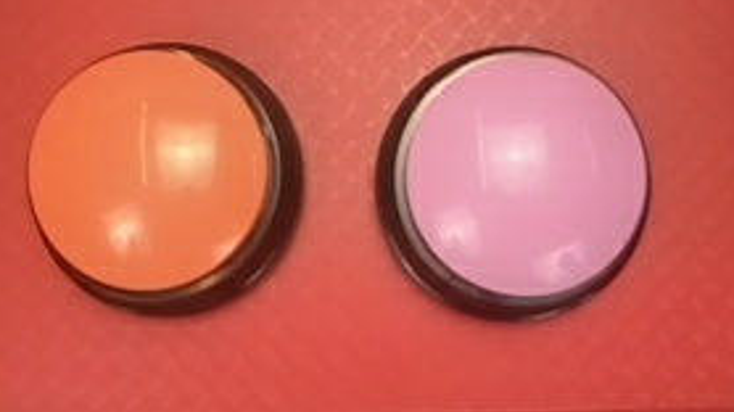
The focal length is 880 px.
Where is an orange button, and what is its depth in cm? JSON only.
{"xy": [159, 180], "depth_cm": 26.0}
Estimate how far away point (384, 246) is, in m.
0.29
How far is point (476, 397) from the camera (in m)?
0.28
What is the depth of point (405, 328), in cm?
28.5
